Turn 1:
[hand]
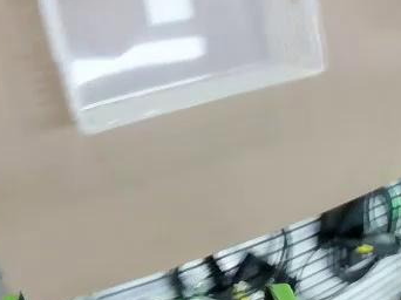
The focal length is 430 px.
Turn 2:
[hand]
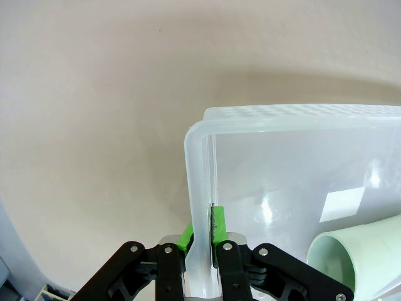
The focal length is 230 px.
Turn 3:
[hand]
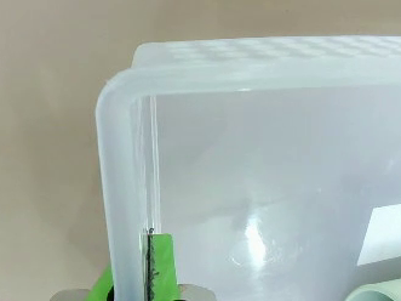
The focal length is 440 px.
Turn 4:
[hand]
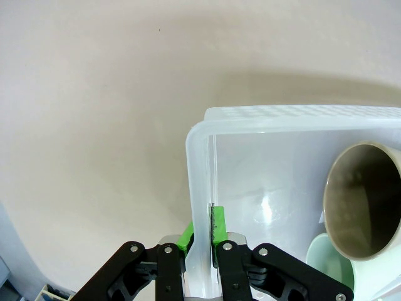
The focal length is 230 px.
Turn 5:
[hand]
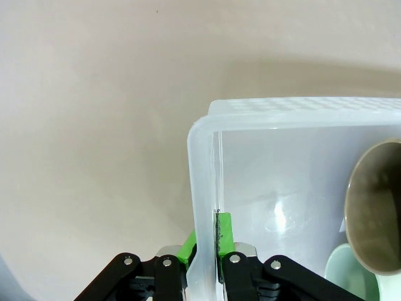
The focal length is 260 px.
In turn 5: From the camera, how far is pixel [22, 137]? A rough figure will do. The depth at pixel [22, 137] is 23 centimeters.
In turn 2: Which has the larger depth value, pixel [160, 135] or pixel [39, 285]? Given pixel [160, 135] and pixel [39, 285], the farther one from the lens is pixel [39, 285].
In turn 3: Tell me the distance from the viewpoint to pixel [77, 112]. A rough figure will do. The distance from the camera to pixel [77, 112] is 20 centimeters.
